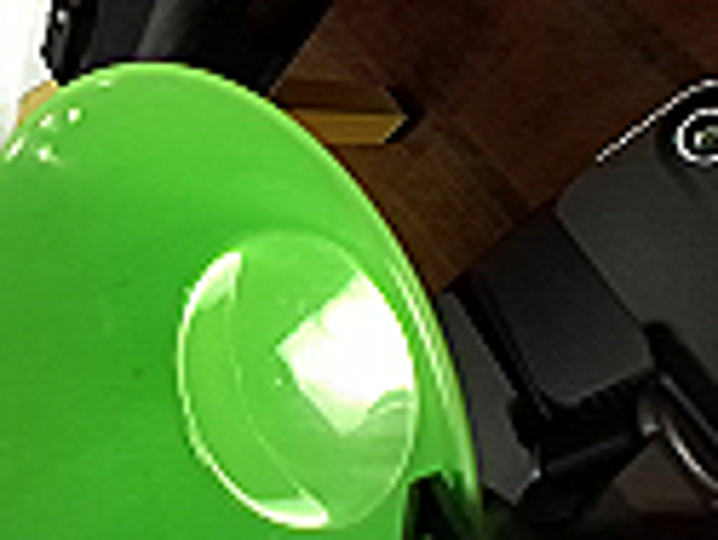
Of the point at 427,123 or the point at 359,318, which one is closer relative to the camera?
the point at 359,318

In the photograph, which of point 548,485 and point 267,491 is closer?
point 267,491

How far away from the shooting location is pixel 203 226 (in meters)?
0.183

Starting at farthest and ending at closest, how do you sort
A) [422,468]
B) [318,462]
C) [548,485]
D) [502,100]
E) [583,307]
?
[502,100], [583,307], [548,485], [318,462], [422,468]

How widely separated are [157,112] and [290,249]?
0.059 meters

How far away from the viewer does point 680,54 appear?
2.451ft

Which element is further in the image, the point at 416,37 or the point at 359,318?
the point at 416,37

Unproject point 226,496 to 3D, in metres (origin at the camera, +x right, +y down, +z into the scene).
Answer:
(-0.047, 0.081, 0.186)

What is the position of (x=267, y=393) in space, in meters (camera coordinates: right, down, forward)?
(-0.033, 0.044, 0.187)

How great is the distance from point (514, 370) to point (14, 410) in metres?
0.647

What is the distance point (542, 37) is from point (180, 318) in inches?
34.13

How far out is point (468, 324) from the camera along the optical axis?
74.4 centimetres

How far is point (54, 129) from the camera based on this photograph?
0.159 metres

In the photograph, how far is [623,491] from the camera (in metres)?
0.458

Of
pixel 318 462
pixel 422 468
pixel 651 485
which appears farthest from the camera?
pixel 651 485

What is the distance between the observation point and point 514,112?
92.3cm

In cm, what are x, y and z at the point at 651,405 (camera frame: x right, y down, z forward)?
(29.4, 13.6, 51.8)

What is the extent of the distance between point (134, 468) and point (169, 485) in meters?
0.013

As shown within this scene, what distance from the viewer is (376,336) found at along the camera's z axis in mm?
166

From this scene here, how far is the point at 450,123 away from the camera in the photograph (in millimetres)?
1005

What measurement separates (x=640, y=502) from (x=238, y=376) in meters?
0.439

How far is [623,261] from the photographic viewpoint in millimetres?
577

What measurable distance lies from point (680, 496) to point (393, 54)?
899 millimetres
